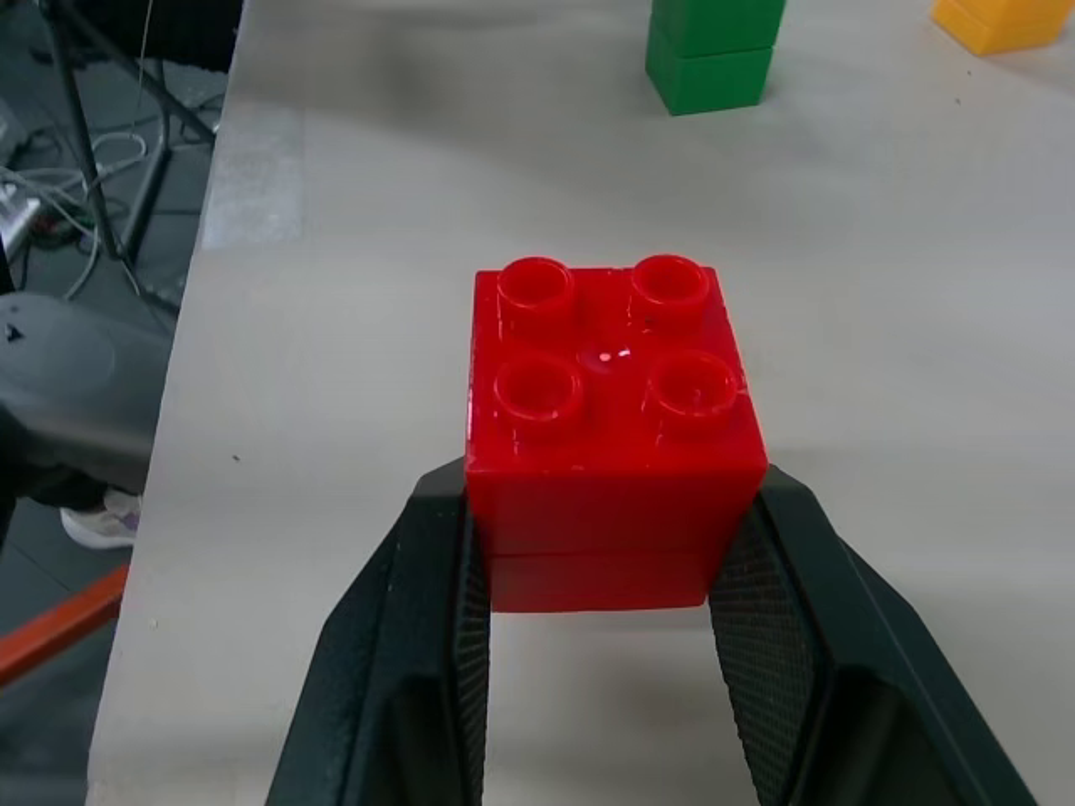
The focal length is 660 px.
(1) If the image is covered over from the bottom upward, is the red cube seen at column 617, row 462 hidden before the green cube seen at column 729, row 79?
A: yes B: no
Solution: A
(2) Which of the green cube seen at column 729, row 79 or the red cube seen at column 617, row 462 would a ball rolled straight from the camera at constant speed take longer to hit, if aimed at each in turn?
A: the green cube B: the red cube
Solution: A
(3) Which statement about distance from the camera is false: the green cube seen at column 729, row 79 is nearer or the red cube seen at column 617, row 462 is nearer?
A: the green cube is nearer B: the red cube is nearer
Solution: A
